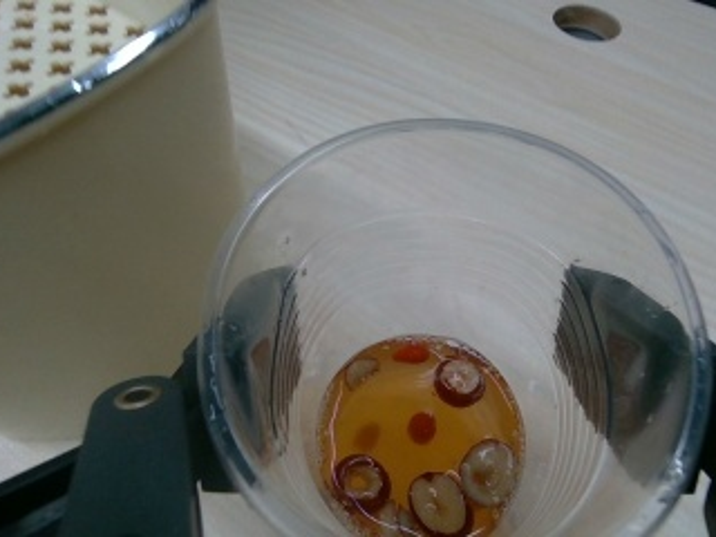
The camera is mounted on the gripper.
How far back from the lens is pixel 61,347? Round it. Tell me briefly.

14 cm or so.

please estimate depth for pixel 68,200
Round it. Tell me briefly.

11 cm or so.

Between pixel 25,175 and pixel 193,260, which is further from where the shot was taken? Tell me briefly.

Pixel 193,260 sits farther back.

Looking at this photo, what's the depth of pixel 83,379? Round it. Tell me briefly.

Somewhere near 15 cm.

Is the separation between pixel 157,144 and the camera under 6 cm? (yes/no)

No.

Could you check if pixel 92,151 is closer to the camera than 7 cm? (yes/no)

No.

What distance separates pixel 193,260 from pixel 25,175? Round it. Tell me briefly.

Around 6 cm.

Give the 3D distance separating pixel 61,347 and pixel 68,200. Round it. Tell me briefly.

Around 5 cm.

